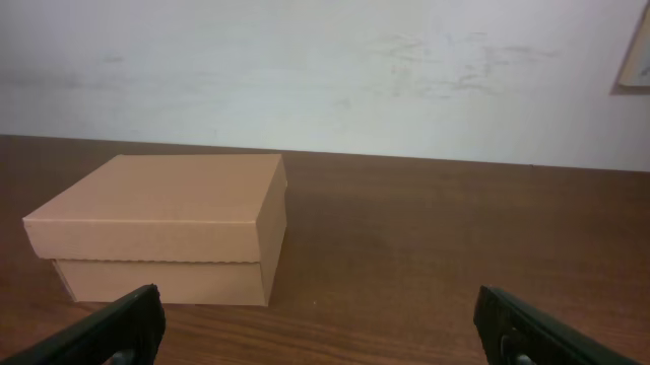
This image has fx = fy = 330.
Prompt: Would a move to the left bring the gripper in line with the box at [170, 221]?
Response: Yes.

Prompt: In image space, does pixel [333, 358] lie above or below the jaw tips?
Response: Below.

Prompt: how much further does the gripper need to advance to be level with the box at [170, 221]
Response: 0.154m.

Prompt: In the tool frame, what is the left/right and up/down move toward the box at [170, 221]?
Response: Left: 0.123m / down: 0.067m.

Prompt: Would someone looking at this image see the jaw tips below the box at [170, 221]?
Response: Yes.

